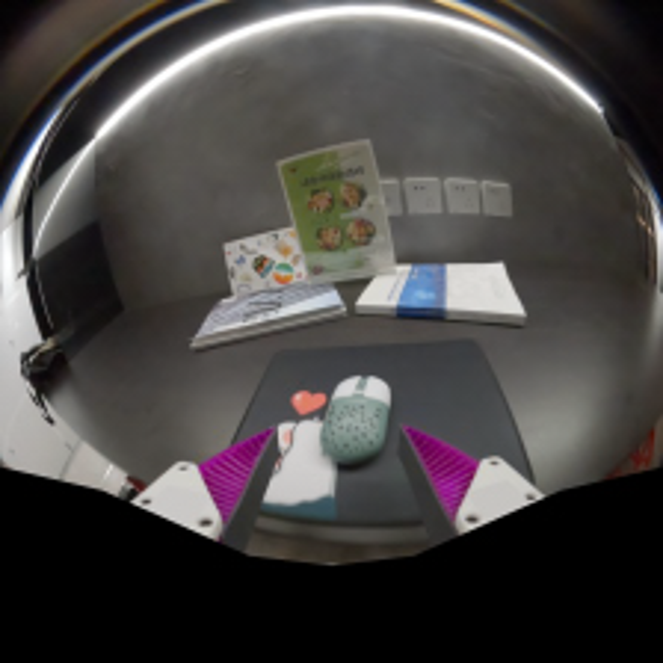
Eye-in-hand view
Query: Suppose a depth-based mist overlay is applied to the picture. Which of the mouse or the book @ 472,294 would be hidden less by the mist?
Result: The mouse
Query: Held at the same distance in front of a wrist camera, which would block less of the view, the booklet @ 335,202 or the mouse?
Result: The mouse
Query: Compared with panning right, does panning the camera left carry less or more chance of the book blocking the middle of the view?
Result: Less
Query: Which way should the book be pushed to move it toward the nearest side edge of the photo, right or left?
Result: Right
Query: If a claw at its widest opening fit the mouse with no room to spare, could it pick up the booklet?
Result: No
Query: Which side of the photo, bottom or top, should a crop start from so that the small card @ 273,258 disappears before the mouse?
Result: Top
